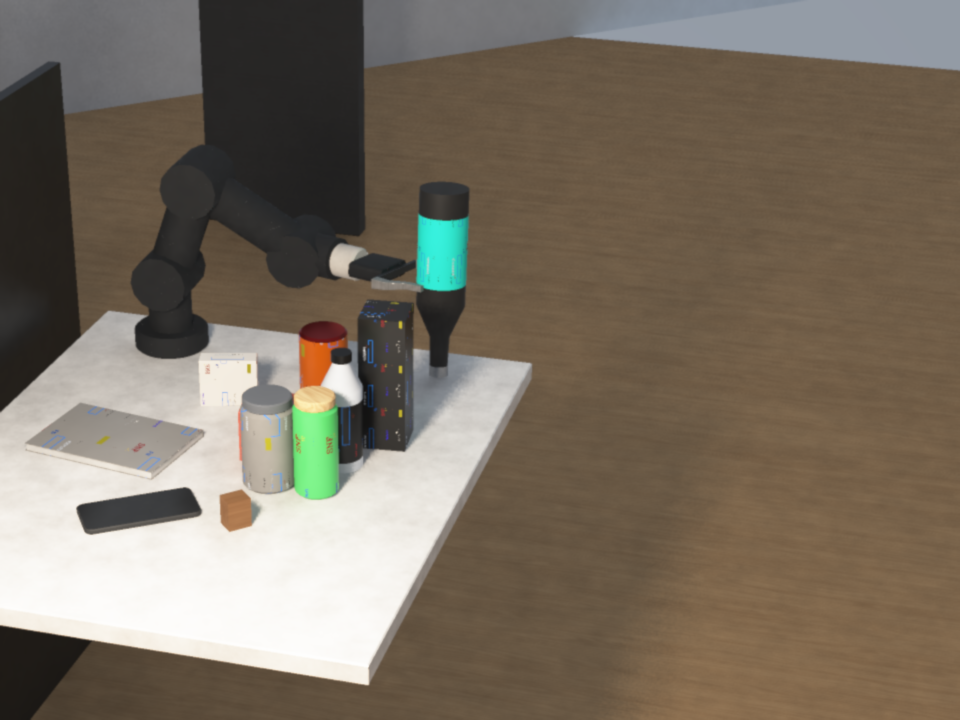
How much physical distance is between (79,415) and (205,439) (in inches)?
7.81

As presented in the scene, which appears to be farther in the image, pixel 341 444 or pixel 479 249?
pixel 479 249

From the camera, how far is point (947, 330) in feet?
15.941

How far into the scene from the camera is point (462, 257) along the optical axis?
299.2 cm

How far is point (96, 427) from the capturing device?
2892 millimetres

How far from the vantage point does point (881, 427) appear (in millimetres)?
4378

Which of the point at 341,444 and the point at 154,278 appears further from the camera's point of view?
the point at 154,278

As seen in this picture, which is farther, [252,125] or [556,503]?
[252,125]

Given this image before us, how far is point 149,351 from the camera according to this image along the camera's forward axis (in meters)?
3.134

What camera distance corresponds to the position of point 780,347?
475.1 cm

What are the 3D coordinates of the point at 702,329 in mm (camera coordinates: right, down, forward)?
(546, -75, 4839)

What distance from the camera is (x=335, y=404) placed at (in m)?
2.703

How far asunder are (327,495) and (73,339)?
0.791 meters

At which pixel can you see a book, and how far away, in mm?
(115, 440), 2857 mm

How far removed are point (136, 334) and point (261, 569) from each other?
712mm

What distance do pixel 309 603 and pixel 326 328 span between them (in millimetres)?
609

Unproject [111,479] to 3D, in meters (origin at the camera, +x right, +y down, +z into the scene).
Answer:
(-0.519, 0.168, 2.776)

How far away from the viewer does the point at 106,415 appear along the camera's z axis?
292.8cm
